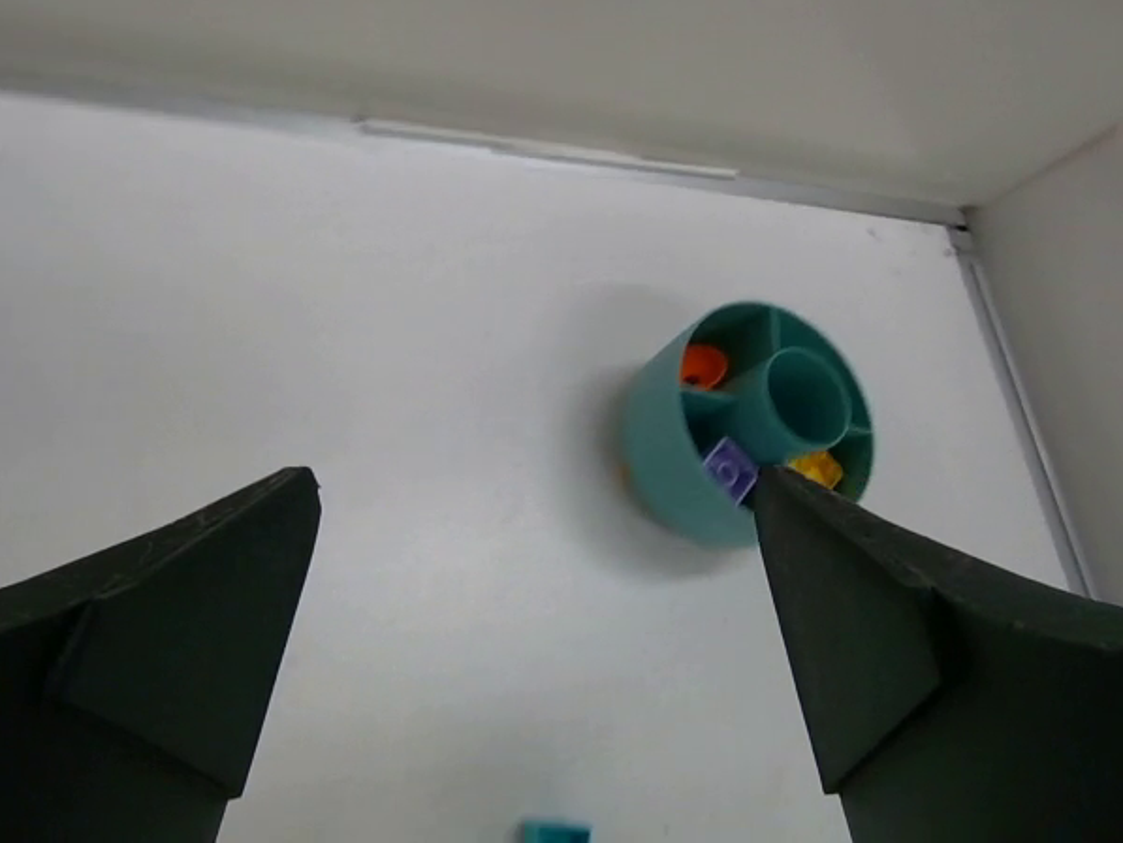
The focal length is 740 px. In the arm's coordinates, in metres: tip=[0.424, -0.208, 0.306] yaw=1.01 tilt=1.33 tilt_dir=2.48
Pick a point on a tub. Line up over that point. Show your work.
Tub: pixel (678, 454)
Where the gripper would land: (333, 636)
Gap right in the picture ≈ 0.173 m
Gap up in the picture ≈ 0.101 m
Picture right, in the arm's axes = (cos(yaw), sin(yaw)) = (cos(1.01), sin(1.01)) = (0.532, 0.847)
Picture up, in the arm's axes = (-sin(yaw), cos(yaw)) = (-0.847, 0.532)
Move = gap right × picture right + gap up × picture up = 0.173 × (0.532, 0.847) + 0.101 × (-0.847, 0.532) = (0.006, 0.200) m
Target = tip + move = (0.424, -0.208) + (0.006, 0.200) = (0.430, -0.008) m
Length of the move = √(0.006² + 0.200²) = 0.200 m
Lined up before the move (within 0.02 m)? 0.200 ≥ 0.02, so no
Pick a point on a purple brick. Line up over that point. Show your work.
Purple brick: pixel (725, 477)
Where the gripper would land: (333, 636)
Gap right in the picture ≈ 0.207 m
Gap up in the picture ≈ 0.093 m
Picture right, in the arm's axes = (cos(yaw), sin(yaw)) = (cos(1.01), sin(1.01)) = (0.532, 0.847)
Picture up, in the arm's axes = (-sin(yaw), cos(yaw)) = (-0.847, 0.532)
Move = gap right × picture right + gap up × picture up = 0.207 × (0.532, 0.847) + 0.093 × (-0.847, 0.532) = (0.031, 0.225) m
Target = tip + move = (0.424, -0.208) + (0.031, 0.225) = (0.455, 0.017) m
Length of the move = √(0.031² + 0.225²) = 0.227 m
Lined up before the move (within 0.02 m)? 0.227 ≥ 0.02, so no
